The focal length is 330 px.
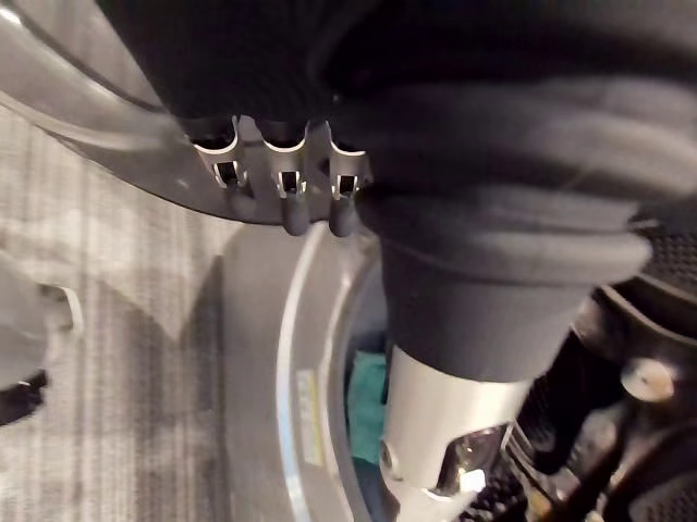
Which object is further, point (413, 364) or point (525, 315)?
point (413, 364)

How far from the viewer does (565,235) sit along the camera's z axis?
0.069 m

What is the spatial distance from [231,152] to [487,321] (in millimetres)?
110

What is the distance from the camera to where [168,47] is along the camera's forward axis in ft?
0.197

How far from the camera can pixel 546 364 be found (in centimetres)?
9.2

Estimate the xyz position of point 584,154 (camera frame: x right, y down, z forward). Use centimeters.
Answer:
(3.8, -2.0, 5.5)

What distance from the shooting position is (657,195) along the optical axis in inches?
2.41

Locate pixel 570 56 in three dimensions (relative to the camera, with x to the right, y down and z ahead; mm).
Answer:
(28, -28, 43)

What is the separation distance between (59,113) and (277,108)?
16.1 centimetres

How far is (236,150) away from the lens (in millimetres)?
130

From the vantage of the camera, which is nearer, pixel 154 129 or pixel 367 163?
pixel 367 163

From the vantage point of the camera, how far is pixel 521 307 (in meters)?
0.078

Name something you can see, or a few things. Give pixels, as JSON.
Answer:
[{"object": "teal cloth", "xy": [369, 397]}]

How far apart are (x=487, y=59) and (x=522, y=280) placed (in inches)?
1.81

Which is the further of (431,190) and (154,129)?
(154,129)

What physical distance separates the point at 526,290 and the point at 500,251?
0.013 m

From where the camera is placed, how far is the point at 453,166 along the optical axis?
6.2 cm

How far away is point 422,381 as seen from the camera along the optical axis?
0.109m
